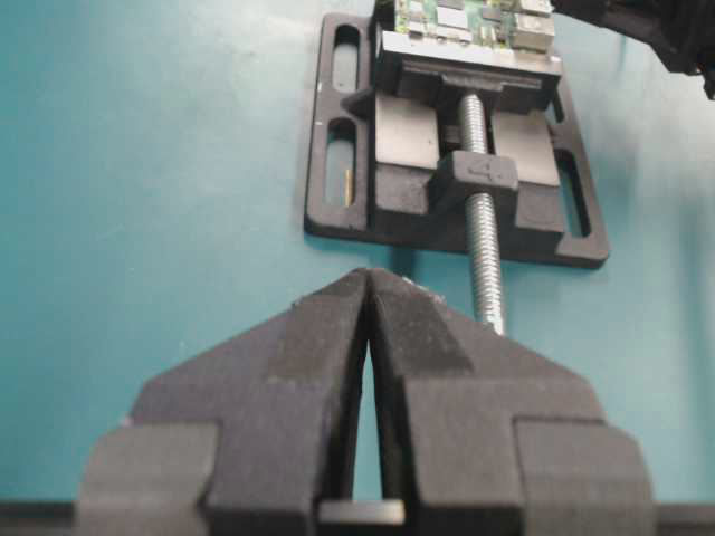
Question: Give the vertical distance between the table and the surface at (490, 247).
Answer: 4.5 centimetres

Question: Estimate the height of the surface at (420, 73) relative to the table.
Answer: 4.8 centimetres

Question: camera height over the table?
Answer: 27.9 centimetres

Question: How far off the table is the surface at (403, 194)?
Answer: 2.6 centimetres

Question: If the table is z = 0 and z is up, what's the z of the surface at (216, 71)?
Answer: 0.0 centimetres

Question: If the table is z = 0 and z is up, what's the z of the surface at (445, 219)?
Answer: 2.4 centimetres

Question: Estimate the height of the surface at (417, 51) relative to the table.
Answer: 5.6 centimetres

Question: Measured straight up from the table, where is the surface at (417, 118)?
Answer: 2.9 centimetres

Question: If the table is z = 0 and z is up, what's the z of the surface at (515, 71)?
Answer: 5.5 centimetres

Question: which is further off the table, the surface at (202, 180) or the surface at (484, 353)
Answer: The surface at (484, 353)

